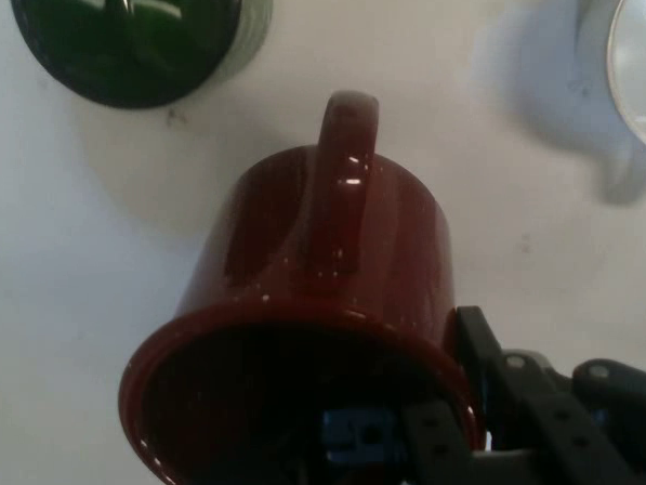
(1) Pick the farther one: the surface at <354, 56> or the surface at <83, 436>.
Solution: Of the surface at <354, 56> and the surface at <83, 436>, the camera is farther from the surface at <83, 436>.
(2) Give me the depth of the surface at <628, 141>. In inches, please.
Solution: The range from the camera to the surface at <628, 141> is 11.7 in.
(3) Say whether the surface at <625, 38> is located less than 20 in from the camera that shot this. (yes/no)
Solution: yes
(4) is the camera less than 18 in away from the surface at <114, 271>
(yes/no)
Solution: yes
